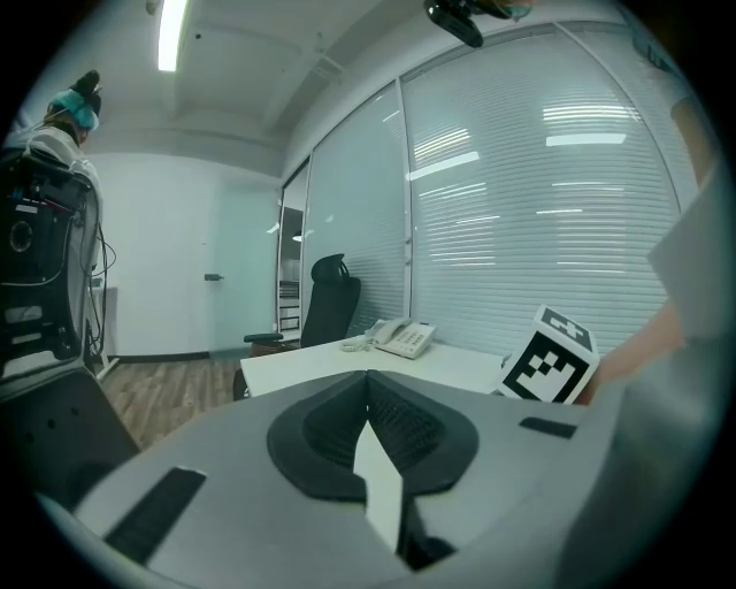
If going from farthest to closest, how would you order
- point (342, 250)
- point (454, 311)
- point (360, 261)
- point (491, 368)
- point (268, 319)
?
point (268, 319) > point (342, 250) > point (360, 261) > point (454, 311) > point (491, 368)

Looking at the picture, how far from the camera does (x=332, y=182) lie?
3.908 feet

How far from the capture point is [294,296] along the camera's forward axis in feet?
8.12

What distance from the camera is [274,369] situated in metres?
0.38

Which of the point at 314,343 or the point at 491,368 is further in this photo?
the point at 314,343

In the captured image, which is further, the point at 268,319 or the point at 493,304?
the point at 268,319

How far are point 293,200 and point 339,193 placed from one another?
1.60m

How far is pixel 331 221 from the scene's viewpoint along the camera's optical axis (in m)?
1.20

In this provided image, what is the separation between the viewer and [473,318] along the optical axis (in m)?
0.58

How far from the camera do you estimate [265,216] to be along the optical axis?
2.02 meters

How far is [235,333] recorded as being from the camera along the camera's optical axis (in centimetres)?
180.0

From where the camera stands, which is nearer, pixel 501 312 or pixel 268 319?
pixel 501 312

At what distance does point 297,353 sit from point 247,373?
164 mm

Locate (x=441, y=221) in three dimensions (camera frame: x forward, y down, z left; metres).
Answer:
(0.657, -0.295, -0.303)

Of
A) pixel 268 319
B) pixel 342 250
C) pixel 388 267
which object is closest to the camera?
pixel 388 267

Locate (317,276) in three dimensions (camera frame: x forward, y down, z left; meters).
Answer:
(1.007, -0.096, 0.296)

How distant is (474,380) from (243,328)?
2375 millimetres

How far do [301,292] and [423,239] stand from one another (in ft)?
3.91

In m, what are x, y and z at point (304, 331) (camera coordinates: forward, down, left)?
(1.077, 0.255, 0.413)

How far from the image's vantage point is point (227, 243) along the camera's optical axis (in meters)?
1.72

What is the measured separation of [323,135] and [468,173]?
1.53 metres

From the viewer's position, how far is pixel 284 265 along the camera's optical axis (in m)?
2.29

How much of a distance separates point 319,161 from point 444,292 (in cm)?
160.5
